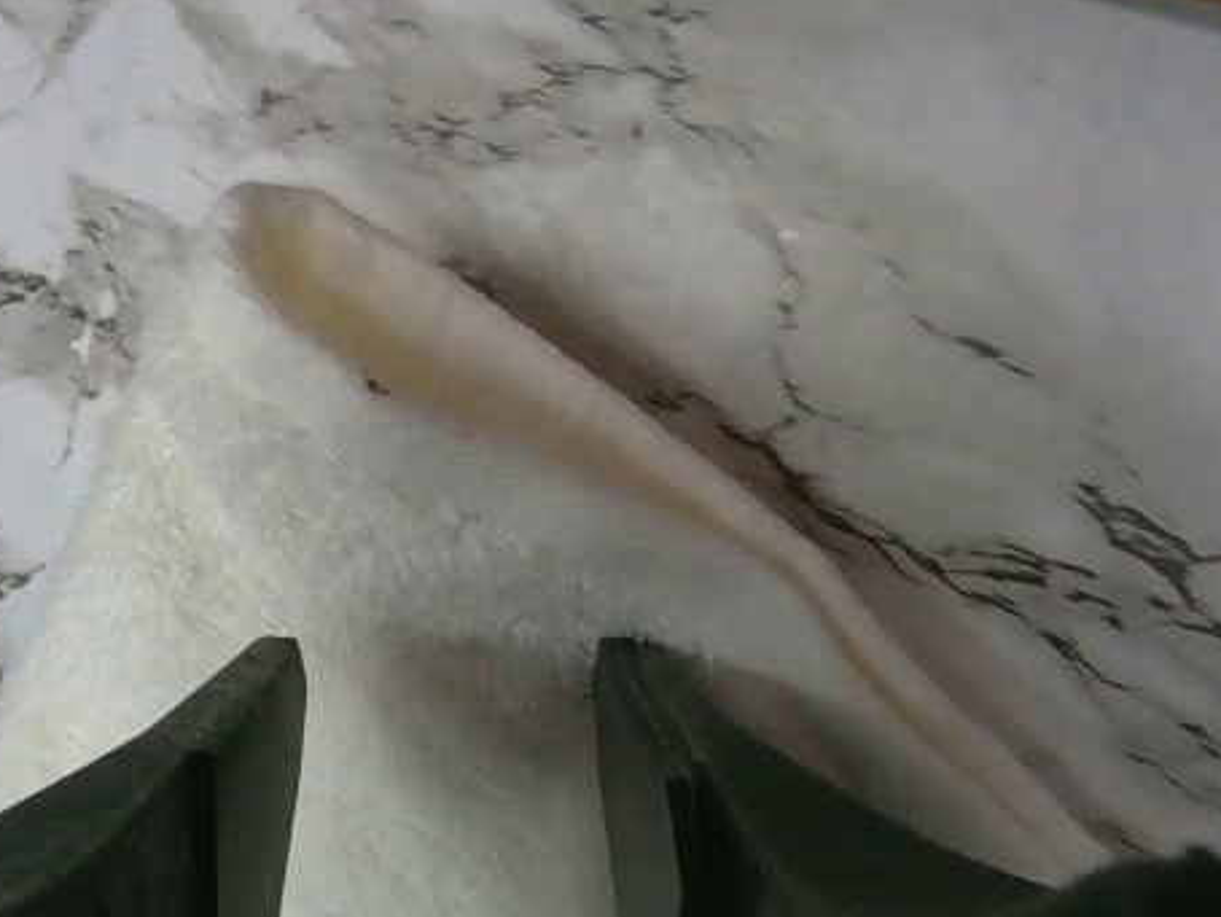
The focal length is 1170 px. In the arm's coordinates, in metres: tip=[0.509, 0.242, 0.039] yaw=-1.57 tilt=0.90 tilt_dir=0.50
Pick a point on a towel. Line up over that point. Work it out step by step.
Towel: at (391, 493)
Spot straight below the gripper: (472, 652)
Gap right in the picture: about -0.010 m
Gap up in the picture: about 0.021 m
Picture right, in the arm's axes = (cos(yaw), sin(yaw)) = (cos(-1.57), sin(-1.57)) = (0.001, -1.000)
Picture up, in the arm's axes = (-sin(yaw), cos(yaw)) = (1.000, 0.001)
Move = gap right * picture right + gap up * picture up = -0.010 * (0.001, -1.000) + 0.021 * (1.000, 0.001) = (0.021, 0.010) m
Target = tip + move = (0.509, 0.242) + (0.021, 0.010) = (0.530, 0.252) m
Distance to move = sqrt(0.021^2 + 0.010^2) = 0.023 m
Lined up before the move (within 0.02 m)? 0.023 >= 0.02, so no
